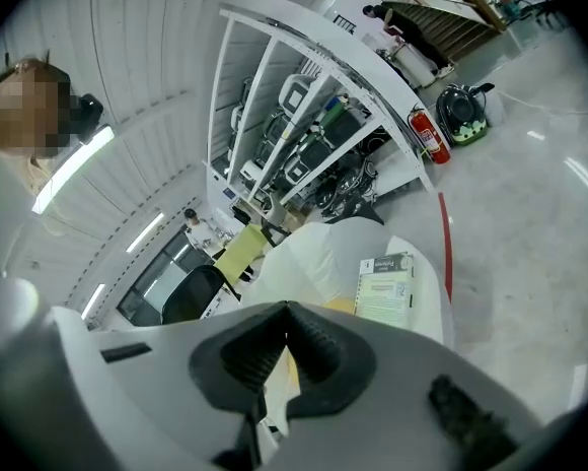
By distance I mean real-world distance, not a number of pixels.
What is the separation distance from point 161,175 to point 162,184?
1.023ft

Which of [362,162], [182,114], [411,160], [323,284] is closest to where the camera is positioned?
[323,284]

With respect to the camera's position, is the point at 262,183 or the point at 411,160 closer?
the point at 411,160

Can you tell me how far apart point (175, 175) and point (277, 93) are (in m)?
3.164

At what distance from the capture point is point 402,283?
335 mm

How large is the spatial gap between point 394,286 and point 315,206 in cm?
205.6

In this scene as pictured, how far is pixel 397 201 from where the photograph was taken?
1.097 meters

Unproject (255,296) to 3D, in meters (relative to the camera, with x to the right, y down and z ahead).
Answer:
(-0.193, 0.318, 0.749)

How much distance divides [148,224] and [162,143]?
1905 mm

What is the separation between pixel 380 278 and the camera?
1.307ft

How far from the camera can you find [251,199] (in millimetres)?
2223

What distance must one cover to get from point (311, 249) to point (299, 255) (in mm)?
77

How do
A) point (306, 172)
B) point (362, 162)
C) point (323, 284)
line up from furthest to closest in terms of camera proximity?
point (306, 172) → point (362, 162) → point (323, 284)

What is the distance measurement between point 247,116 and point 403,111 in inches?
52.03

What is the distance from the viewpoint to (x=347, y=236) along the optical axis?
1.976ft

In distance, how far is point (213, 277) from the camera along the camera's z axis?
79.1 cm

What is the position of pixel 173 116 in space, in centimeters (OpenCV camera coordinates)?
(-195.2, -192.9, 165.8)

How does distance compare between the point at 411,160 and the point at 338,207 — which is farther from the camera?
the point at 338,207

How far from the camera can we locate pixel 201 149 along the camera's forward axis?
9.312ft

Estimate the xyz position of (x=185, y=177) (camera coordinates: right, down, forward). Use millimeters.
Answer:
(-2654, -1401, 3066)

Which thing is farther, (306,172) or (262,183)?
(262,183)

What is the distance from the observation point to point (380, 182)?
1153 millimetres

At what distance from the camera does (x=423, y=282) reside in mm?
316
